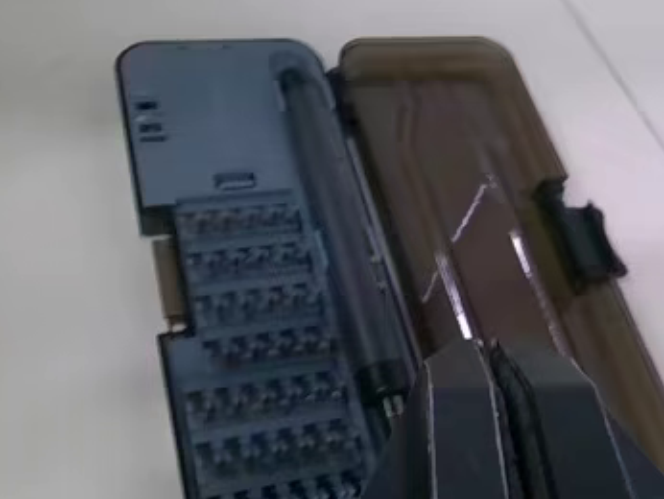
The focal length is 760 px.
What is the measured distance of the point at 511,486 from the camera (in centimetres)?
6.4

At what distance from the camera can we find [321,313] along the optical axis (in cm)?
25.0

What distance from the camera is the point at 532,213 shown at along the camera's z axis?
1.015 ft

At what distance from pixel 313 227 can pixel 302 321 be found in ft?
0.122

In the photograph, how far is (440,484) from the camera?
0.207 feet

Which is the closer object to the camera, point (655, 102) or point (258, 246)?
point (258, 246)

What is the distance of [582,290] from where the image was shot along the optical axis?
0.951 feet

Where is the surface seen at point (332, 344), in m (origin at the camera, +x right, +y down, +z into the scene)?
(0.001, 0.031, 0.244)

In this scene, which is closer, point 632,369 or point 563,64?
point 632,369

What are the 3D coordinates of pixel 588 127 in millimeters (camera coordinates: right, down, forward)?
(122, -58, 359)

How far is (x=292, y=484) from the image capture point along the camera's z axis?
21.8 cm

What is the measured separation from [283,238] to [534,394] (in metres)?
0.194

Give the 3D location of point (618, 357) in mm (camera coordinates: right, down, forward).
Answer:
(109, 41, 277)

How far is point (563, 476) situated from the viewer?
0.062 m

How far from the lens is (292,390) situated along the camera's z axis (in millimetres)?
234

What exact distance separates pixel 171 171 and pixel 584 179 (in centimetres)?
18.3

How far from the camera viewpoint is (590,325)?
0.283 metres

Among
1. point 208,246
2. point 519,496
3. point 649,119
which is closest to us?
point 519,496

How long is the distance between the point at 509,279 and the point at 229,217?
0.108m

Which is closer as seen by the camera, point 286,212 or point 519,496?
point 519,496

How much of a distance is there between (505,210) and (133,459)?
173 millimetres

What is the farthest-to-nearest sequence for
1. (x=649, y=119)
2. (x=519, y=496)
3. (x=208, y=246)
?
1. (x=649, y=119)
2. (x=208, y=246)
3. (x=519, y=496)

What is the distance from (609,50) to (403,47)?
0.124 m
